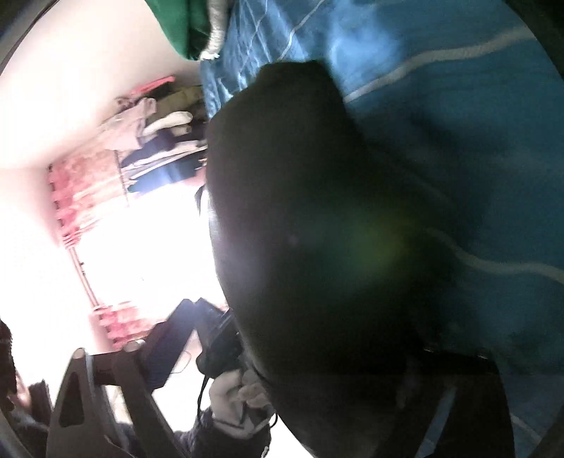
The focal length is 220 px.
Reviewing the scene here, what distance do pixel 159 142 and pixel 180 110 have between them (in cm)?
32.9

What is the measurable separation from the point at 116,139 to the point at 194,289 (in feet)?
5.664

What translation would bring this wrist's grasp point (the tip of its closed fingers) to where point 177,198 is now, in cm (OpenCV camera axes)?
(-95.2, -41.9, 171.7)

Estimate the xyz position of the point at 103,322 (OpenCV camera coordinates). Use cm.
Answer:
(-240.0, 113.0, 207.1)

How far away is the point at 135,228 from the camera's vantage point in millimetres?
1868

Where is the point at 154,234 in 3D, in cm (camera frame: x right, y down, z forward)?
(-124.2, -5.1, 190.9)

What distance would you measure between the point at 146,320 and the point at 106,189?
1.608 metres

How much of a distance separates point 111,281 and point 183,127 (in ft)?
6.296

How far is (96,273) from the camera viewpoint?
6.288 ft

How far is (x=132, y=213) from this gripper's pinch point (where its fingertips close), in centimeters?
228.4

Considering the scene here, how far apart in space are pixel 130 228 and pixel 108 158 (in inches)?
33.51

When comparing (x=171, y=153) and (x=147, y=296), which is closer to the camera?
(x=171, y=153)

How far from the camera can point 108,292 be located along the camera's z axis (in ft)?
6.569

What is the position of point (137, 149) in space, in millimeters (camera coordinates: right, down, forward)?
(-1208, -766, 1447)

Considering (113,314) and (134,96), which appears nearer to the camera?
(134,96)

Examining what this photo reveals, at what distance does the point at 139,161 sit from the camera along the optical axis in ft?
4.868

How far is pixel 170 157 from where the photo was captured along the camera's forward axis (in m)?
1.559

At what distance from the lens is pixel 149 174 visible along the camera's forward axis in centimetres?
154.8

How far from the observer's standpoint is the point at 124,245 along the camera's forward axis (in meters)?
1.901

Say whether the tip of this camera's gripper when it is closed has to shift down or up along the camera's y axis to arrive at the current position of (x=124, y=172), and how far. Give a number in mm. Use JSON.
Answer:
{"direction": "up", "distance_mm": 670}

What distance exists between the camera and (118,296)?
2036mm

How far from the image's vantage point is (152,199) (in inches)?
71.24

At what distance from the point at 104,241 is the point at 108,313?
3.263 feet
